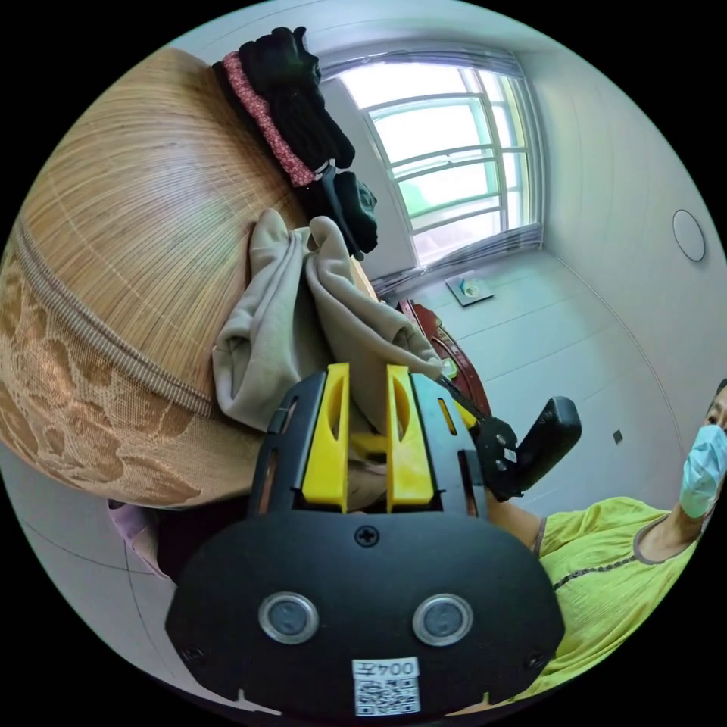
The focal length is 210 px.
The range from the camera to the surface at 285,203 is 0.5m.
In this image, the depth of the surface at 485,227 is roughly 2.7m.
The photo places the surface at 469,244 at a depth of 2.8m.
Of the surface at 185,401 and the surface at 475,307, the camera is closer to the surface at 185,401.
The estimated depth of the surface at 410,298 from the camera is 3.4m.
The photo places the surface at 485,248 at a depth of 2.8m.
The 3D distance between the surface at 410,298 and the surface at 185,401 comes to 3.6m.
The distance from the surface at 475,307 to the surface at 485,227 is 1.5m.
